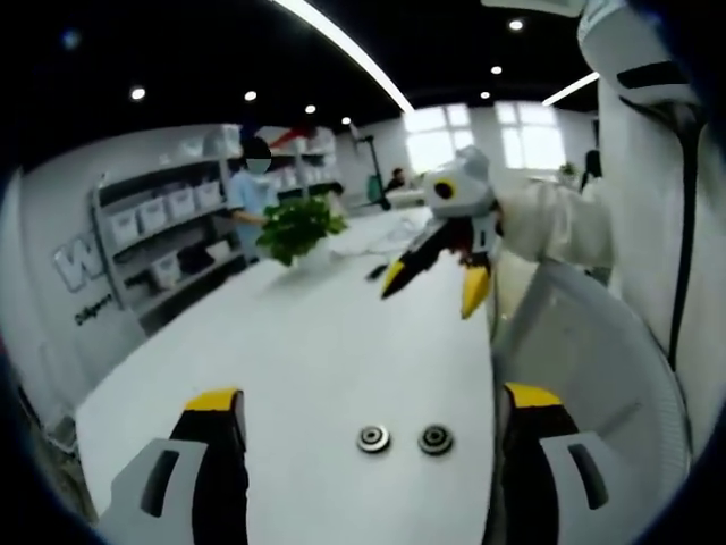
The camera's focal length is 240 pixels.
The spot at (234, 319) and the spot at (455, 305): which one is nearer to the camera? The spot at (455, 305)
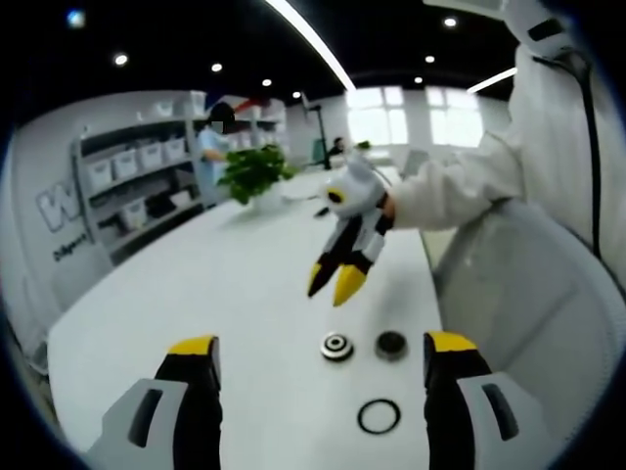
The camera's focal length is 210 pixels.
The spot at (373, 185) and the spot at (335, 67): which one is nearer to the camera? The spot at (373, 185)
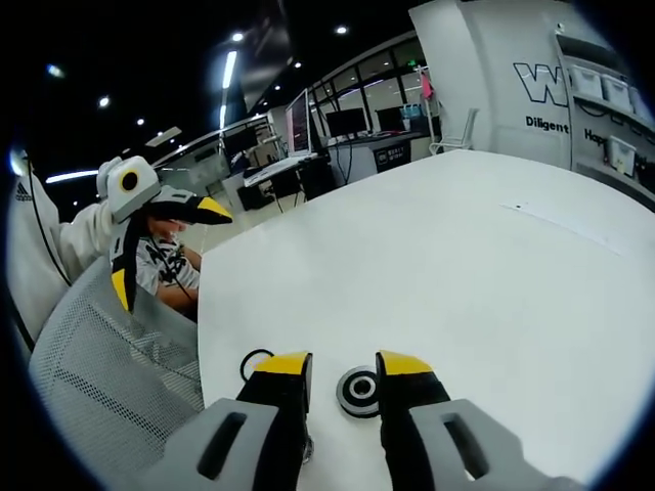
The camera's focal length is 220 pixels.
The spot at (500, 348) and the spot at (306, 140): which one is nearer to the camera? The spot at (500, 348)
